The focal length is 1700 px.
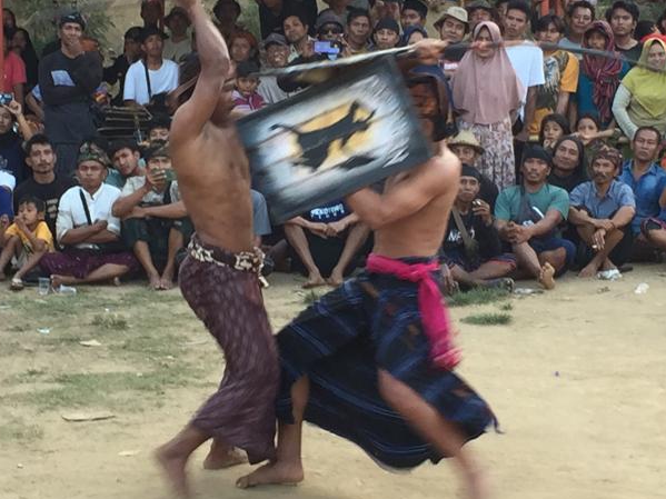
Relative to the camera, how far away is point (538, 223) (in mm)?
11510

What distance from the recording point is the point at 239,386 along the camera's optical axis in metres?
6.38

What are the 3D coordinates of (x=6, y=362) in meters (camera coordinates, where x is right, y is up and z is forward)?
(-1.75, -0.61, 9.06)

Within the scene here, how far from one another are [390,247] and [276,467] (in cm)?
103

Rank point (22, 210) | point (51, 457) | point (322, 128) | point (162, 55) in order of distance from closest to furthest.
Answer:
point (322, 128) → point (51, 457) → point (22, 210) → point (162, 55)

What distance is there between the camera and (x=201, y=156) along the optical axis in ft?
20.6

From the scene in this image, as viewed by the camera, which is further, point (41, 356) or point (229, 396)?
point (41, 356)

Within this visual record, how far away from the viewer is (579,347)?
939 centimetres

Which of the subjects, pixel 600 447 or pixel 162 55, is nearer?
pixel 600 447

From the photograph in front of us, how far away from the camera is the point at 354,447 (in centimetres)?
734

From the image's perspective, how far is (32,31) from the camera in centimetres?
1855

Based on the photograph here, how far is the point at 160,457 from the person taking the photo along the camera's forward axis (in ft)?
20.9

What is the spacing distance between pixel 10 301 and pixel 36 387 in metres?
2.50

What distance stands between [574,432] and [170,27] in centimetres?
856

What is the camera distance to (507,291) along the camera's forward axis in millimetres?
11152

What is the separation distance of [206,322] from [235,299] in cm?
23

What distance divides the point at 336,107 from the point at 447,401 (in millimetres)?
1149

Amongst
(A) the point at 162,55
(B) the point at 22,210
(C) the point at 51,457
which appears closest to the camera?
(C) the point at 51,457

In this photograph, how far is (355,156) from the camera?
19.5 ft

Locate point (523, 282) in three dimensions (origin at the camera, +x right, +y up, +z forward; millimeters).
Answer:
(1281, -225, 11549)

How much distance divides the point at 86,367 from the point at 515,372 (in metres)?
2.24

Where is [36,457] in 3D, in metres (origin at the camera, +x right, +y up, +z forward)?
(-1.27, -0.89, 7.23)

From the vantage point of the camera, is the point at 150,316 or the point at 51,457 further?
the point at 150,316
